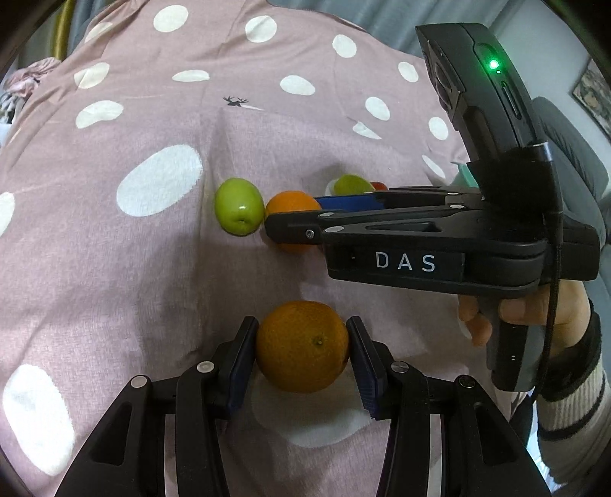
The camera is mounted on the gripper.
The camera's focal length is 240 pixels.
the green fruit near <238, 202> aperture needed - 34 mm
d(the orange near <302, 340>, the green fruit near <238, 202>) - 99 mm
